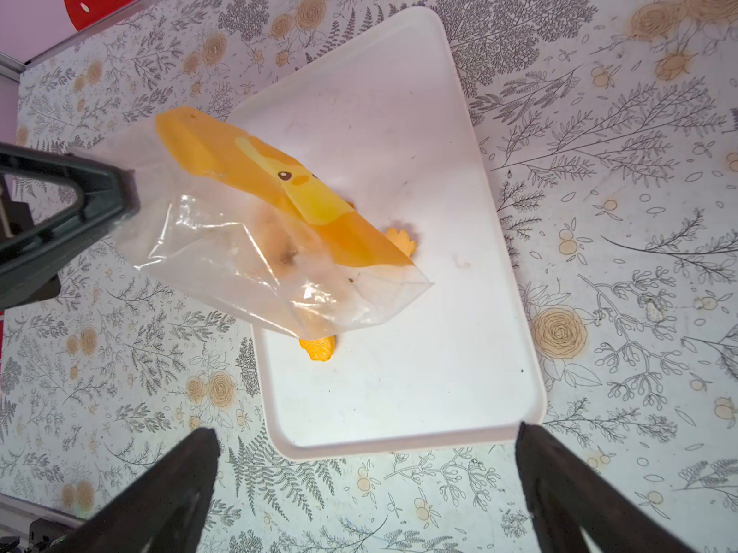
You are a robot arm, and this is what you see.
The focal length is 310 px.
the white tray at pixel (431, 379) horizontal side vs hand: Right.
the white tray depth along approach from the jaw tips: 0.15 m.
